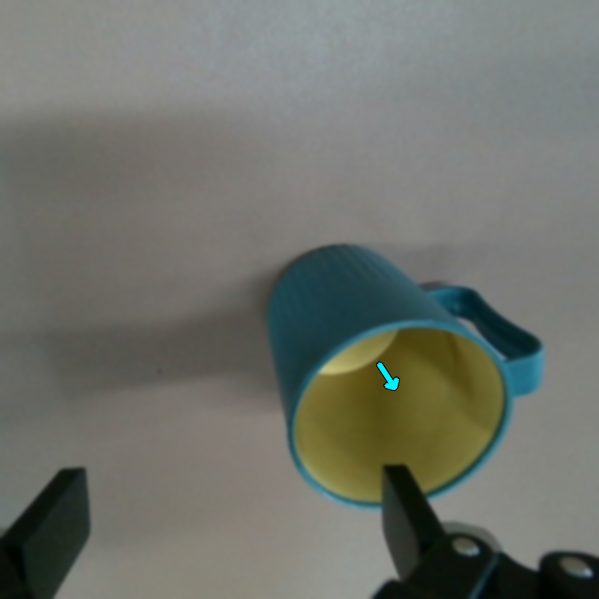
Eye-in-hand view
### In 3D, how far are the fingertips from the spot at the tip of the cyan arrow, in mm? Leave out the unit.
108

